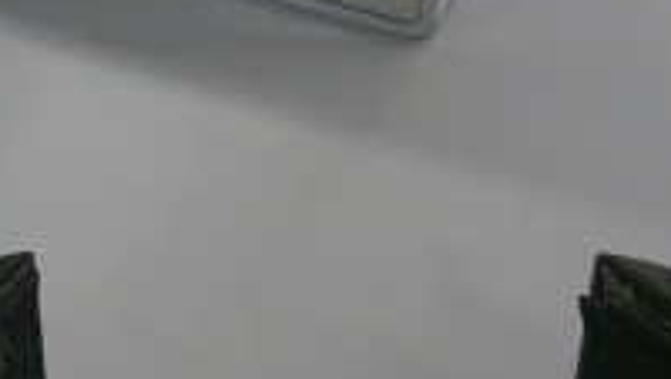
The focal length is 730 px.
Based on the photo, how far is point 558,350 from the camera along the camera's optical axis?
18.1cm

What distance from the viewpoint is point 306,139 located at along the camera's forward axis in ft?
0.72

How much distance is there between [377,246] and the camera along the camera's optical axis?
7.75 inches

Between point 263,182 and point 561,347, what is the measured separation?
0.294 ft

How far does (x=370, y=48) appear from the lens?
242 millimetres

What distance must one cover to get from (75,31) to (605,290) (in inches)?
8.08

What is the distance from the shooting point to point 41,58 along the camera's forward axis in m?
0.24

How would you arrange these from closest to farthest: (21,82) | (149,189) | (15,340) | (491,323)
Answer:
(15,340) < (491,323) < (149,189) < (21,82)

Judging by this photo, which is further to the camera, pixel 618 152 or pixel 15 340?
pixel 618 152

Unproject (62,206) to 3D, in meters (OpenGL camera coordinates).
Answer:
(-0.078, -0.005, -0.201)

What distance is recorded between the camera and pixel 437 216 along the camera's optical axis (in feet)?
0.67

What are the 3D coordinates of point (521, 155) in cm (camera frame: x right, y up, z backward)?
(5.2, 0.9, -21.7)

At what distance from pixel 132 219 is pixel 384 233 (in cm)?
7.0

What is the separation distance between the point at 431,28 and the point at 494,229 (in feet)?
0.25

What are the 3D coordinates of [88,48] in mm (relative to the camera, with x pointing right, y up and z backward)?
(-82, 47, -240)

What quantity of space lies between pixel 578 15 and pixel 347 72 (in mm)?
80

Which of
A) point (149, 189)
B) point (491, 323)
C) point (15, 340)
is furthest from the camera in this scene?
point (149, 189)

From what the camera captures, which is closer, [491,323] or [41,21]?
[491,323]

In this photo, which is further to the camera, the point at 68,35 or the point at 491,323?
the point at 68,35

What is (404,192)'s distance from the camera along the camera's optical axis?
208mm

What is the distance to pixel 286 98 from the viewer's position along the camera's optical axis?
0.23 m

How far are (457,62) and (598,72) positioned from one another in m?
0.04

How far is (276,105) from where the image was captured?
0.23m
